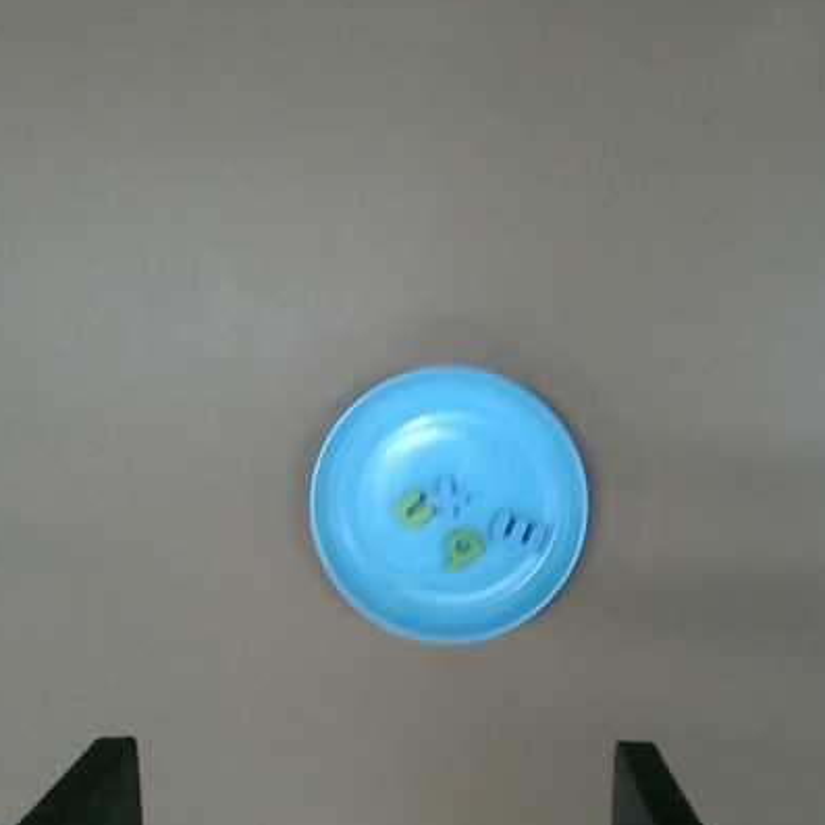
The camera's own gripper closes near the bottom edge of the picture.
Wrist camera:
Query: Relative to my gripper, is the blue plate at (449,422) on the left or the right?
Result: right
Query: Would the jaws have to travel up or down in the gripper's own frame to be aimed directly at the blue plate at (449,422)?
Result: up
